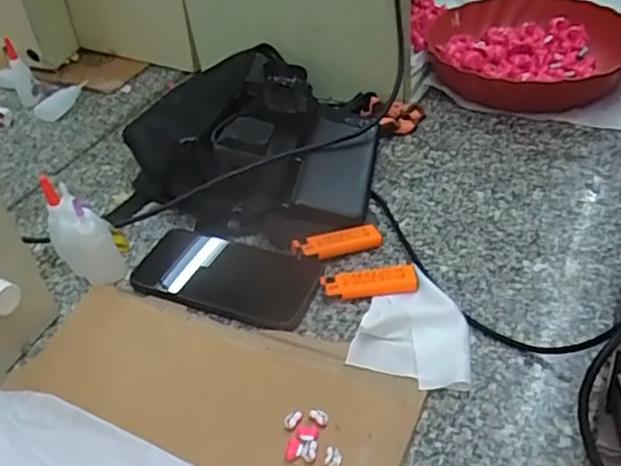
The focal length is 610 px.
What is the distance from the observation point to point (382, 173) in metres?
0.655

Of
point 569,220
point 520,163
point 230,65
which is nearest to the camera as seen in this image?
point 569,220

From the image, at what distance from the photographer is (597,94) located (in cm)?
69.2

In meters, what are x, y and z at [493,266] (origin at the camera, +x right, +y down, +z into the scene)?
(0.160, 0.029, 0.537)

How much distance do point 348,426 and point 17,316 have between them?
0.277 m

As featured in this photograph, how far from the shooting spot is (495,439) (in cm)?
41.4

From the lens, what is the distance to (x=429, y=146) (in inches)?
26.95

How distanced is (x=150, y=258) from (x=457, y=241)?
28.7 centimetres

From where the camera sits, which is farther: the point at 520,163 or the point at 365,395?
the point at 520,163

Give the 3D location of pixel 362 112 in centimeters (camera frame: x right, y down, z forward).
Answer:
(6.1, -14.0, 71.5)

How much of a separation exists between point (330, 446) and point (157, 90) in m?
0.617

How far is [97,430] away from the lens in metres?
0.424

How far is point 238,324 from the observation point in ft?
1.691

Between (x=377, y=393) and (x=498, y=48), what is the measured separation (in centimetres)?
50.6

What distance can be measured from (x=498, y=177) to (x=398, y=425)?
1.013 feet

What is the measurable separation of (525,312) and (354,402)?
0.161 meters

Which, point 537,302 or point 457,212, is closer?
point 537,302

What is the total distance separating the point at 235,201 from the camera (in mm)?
610

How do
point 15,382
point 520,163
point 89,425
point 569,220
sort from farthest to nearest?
point 520,163 → point 569,220 → point 15,382 → point 89,425

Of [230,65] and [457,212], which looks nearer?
[457,212]

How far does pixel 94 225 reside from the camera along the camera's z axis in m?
0.535

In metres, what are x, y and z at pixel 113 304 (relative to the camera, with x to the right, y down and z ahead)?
(-0.174, 0.063, 0.543)

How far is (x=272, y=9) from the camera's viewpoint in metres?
0.809
